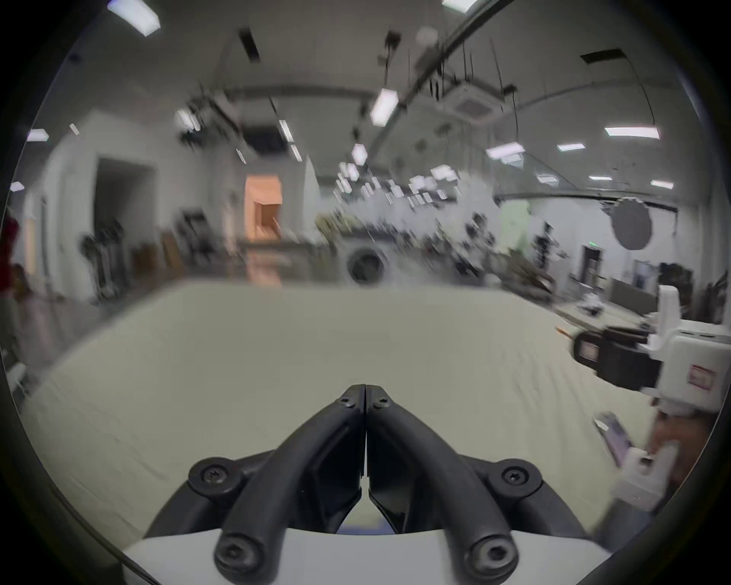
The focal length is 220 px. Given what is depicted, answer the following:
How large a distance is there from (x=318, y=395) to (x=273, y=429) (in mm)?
108

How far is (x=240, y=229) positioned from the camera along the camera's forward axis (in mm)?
6039

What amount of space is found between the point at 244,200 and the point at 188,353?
23.323 feet

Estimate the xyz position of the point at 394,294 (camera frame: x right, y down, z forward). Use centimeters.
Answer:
(13.3, 1.0, 101.0)

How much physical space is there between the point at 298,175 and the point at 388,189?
3591 mm

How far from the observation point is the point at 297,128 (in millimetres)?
6542

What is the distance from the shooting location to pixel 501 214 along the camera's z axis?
199.44 inches

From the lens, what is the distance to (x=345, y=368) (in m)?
0.457

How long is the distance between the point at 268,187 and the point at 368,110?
178.84 inches

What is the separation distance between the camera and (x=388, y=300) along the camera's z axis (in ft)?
3.039

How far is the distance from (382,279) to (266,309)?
1638 mm

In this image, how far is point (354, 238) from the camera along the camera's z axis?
207.8 centimetres

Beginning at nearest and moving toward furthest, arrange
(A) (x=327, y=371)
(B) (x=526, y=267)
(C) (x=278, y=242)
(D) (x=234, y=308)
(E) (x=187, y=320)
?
(A) (x=327, y=371) → (E) (x=187, y=320) → (D) (x=234, y=308) → (C) (x=278, y=242) → (B) (x=526, y=267)

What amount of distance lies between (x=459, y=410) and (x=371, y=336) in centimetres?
32.3

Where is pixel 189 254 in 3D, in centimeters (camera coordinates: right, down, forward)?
(-467.7, -102.3, 439.7)

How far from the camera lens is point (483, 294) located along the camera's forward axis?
1.145 metres

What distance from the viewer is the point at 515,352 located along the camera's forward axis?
53.6 centimetres

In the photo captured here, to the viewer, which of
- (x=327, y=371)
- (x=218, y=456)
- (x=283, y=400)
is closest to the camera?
(x=218, y=456)

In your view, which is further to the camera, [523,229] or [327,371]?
[523,229]

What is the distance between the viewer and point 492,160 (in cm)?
594.9

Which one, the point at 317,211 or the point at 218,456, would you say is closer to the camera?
the point at 218,456

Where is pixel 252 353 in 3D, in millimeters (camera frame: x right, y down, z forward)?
(-272, 146, 458)

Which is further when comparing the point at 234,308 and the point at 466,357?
the point at 234,308
